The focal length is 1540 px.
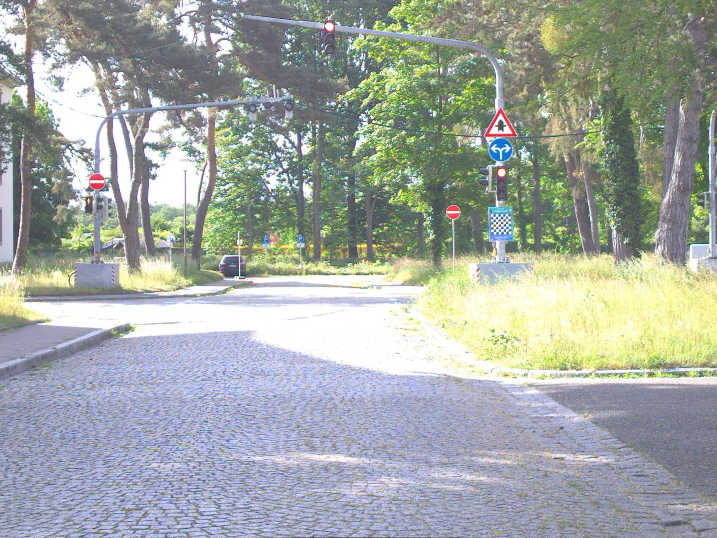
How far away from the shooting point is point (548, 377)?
1903 cm

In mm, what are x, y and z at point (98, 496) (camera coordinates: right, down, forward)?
(-1590, 1384, 9379)

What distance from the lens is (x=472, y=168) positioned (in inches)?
2562

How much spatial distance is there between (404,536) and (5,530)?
7.15ft

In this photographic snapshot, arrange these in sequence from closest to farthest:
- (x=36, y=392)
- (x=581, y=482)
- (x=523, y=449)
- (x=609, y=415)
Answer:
1. (x=581, y=482)
2. (x=523, y=449)
3. (x=609, y=415)
4. (x=36, y=392)

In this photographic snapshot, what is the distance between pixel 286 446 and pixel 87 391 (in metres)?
5.56

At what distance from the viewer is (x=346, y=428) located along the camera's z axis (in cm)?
1287

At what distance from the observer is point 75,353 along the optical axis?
23.5m

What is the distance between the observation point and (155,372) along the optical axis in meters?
19.1

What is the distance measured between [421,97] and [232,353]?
47262 millimetres

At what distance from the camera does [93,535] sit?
8133 mm

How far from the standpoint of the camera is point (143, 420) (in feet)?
44.6

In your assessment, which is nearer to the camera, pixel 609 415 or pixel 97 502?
pixel 97 502

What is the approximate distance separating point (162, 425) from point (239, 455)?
222 centimetres

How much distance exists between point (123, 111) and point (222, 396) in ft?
155

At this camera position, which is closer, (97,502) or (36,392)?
(97,502)

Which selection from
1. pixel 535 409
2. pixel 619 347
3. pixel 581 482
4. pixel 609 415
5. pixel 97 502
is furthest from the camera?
pixel 619 347

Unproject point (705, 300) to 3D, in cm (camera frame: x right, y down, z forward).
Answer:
(525, 47, 2326)

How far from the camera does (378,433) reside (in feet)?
41.2

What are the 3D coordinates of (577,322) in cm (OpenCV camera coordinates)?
(283, 68, 1987)

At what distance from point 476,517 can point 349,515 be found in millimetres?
734

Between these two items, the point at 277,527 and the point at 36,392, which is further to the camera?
the point at 36,392

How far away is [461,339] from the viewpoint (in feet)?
84.9
